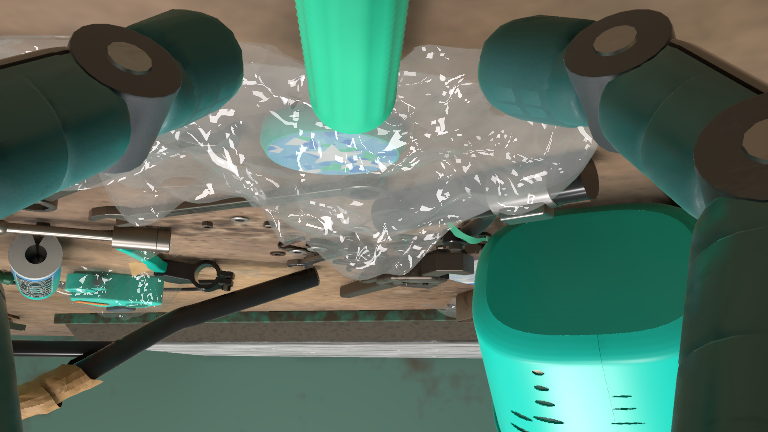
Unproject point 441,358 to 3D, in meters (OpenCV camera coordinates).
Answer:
(0.168, 0.417, 1.951)

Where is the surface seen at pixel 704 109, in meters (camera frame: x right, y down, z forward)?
(0.039, -0.013, 0.082)

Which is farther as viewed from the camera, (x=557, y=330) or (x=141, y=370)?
(x=141, y=370)

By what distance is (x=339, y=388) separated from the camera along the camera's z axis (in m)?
1.915

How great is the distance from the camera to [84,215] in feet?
1.713

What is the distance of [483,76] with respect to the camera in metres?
0.120

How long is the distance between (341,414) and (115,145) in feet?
6.223

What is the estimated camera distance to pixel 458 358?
76.93 inches

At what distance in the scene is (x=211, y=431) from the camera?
73.58 inches

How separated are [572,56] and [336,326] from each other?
3.786 feet

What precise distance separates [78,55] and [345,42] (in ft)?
0.347

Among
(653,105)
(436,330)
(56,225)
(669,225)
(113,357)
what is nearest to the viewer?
(653,105)

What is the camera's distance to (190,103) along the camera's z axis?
0.353 feet

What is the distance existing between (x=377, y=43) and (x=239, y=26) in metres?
0.074

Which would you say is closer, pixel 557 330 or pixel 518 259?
pixel 557 330

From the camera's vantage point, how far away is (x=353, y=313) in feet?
3.873

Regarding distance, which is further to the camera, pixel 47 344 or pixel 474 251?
pixel 47 344

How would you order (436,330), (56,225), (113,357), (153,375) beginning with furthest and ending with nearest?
1. (153,375)
2. (436,330)
3. (113,357)
4. (56,225)

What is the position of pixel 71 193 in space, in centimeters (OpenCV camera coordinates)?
(-20.4, -1.5, 43.6)

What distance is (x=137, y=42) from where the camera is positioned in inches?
3.98

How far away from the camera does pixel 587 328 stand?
0.424 metres

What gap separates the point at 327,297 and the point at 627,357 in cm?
64.6

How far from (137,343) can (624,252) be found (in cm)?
45.8
